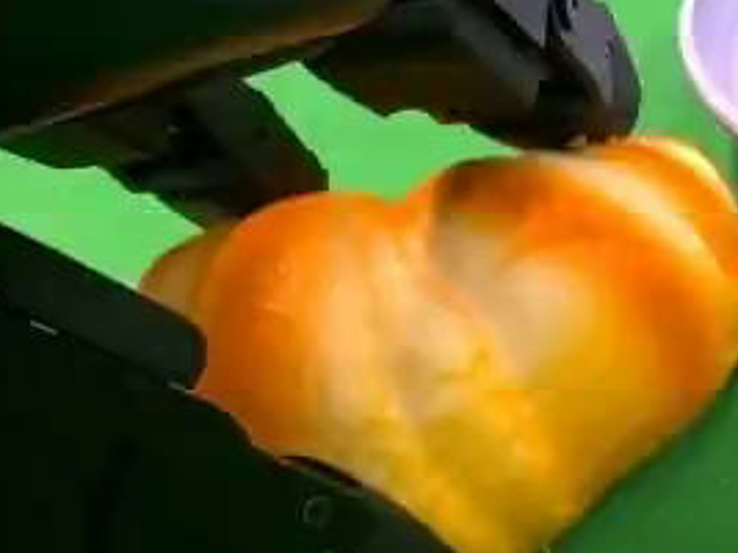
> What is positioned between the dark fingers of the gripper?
A golden-brown bread roll
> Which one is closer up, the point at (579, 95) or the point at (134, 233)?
point at (579, 95)
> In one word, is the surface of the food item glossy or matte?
Glossy
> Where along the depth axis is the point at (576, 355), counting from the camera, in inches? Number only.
5.4
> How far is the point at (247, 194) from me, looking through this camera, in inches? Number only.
6.6
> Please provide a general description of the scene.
A black robotic gripper is closed around a golden-brown piece of bread above a bright green surface. Part of a pale, rounded object with a light rim is visible in the upper right corner.
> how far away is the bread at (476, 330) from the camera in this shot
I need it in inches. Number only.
5.5
